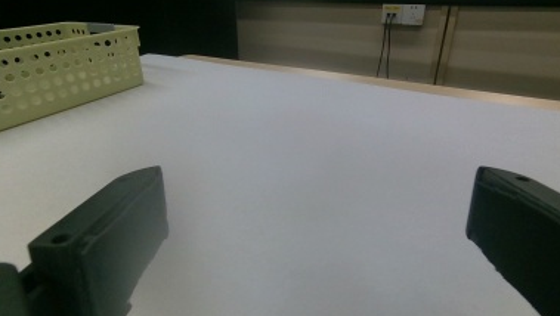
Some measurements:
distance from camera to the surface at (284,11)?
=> The camera is 161.5 cm from the surface at (284,11).
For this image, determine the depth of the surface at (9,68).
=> 35.1 cm.
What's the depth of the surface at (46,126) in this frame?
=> I'd say 37.1 cm.
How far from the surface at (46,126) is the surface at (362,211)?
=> Close to 36.6 cm.
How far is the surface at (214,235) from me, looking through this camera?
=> Its depth is about 20.7 cm.
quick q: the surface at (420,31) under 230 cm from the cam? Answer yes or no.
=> yes
